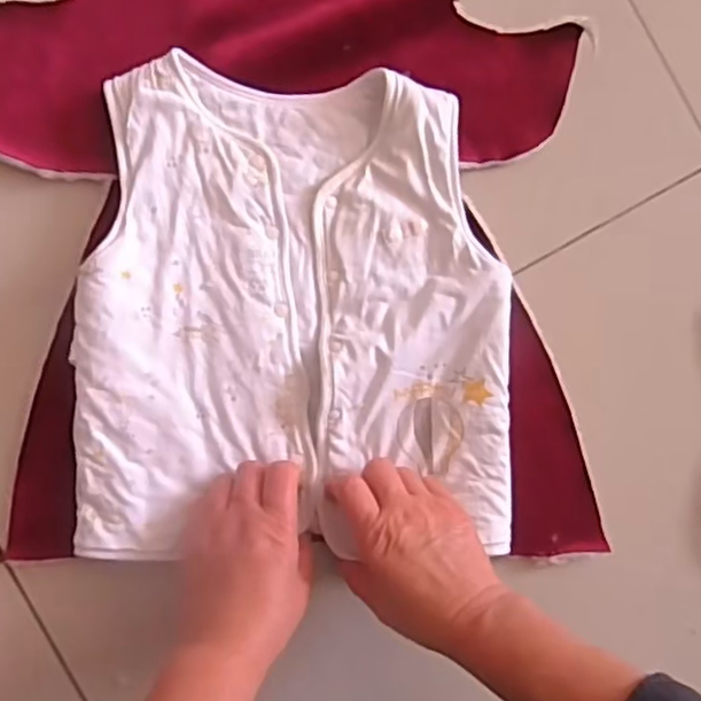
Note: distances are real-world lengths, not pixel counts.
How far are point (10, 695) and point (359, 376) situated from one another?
321 mm

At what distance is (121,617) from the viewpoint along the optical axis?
0.515m

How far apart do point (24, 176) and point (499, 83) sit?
0.338 meters

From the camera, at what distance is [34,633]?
509 millimetres

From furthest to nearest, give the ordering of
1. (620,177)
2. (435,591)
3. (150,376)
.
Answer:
1. (620,177)
2. (150,376)
3. (435,591)

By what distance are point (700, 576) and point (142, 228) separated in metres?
0.468

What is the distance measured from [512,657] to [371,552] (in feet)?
0.330

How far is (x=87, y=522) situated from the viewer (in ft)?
1.571

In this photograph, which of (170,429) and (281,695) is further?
(281,695)

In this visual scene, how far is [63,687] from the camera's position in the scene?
0.508 meters

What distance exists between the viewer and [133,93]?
0.480 meters

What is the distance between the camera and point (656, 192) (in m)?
0.531

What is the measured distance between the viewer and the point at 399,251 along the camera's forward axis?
1.641ft

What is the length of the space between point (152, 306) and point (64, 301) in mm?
64

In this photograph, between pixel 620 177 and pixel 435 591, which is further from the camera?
pixel 620 177

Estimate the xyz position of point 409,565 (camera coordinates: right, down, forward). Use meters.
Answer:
(0.035, 0.128, 0.432)

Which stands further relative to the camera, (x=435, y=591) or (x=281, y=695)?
(x=281, y=695)

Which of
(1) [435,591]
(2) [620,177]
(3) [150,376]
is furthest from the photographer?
(2) [620,177]

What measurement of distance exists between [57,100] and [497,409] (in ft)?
1.207

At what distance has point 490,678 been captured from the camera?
0.399 metres

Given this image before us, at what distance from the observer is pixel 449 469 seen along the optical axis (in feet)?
1.646

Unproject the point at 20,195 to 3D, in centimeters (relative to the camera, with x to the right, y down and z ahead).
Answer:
(-22.6, -10.6, 50.3)

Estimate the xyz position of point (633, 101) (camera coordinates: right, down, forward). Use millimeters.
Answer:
(214, -188, 533)
